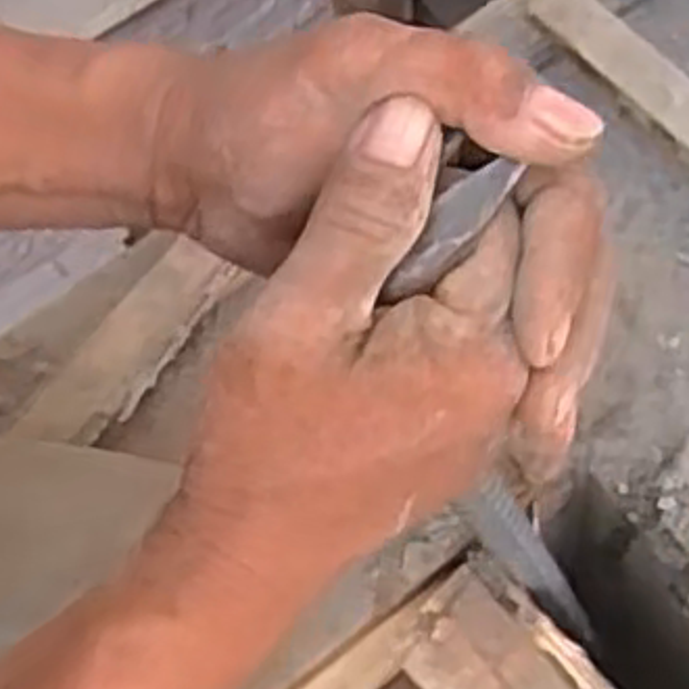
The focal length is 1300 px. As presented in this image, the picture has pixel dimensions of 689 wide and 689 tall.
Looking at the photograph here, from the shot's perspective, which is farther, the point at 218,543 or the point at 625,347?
the point at 625,347

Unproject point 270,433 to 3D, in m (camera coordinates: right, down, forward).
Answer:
(-0.017, 0.020, 0.299)

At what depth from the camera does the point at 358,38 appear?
30.8cm

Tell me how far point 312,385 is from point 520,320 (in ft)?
0.174

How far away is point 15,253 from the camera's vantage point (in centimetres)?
216.4

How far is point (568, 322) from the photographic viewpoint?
30.8 centimetres

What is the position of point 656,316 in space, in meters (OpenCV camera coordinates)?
(0.173, -0.016, 0.713)

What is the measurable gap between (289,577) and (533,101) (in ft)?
0.410

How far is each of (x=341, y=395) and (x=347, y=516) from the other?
31 millimetres

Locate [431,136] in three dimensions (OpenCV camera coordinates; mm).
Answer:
(20, -48, 301)

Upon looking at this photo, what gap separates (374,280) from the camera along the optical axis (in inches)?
11.74

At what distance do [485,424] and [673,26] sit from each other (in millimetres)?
550

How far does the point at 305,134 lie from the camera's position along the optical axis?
0.315 m

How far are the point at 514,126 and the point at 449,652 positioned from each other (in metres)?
0.400

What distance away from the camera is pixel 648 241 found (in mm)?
734

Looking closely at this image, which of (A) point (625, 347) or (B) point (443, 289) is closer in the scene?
(B) point (443, 289)

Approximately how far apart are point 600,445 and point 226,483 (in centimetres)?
41.7

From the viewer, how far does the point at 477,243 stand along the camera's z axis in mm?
310

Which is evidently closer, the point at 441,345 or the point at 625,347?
the point at 441,345

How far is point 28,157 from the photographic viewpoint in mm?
346

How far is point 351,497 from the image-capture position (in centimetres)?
30.6
